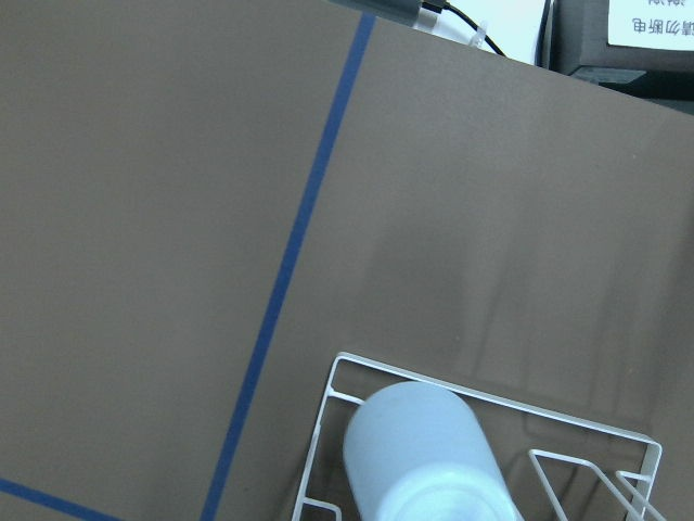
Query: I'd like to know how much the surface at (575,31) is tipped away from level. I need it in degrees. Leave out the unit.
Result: 86
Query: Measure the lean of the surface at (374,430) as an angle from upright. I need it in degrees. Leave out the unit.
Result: 13
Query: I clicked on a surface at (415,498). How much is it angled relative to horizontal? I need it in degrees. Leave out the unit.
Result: 6
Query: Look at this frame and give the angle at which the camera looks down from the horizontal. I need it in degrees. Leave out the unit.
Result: 87
